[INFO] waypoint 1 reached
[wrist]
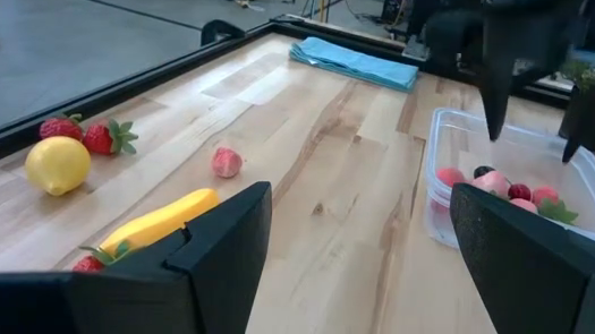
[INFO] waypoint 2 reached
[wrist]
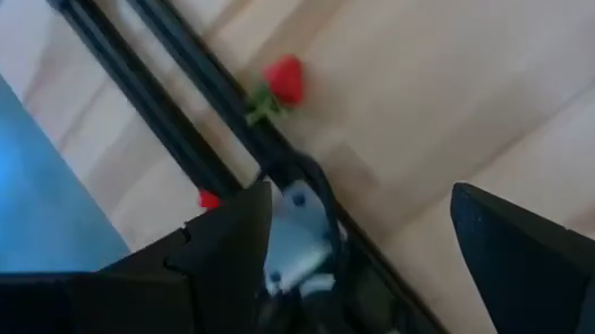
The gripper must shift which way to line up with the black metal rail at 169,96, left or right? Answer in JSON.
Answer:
{"estimate": "left"}
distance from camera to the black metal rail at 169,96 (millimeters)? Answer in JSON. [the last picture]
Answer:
{"estimate_mm": 298}
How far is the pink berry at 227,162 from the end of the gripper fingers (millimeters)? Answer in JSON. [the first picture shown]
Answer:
{"estimate_mm": 270}
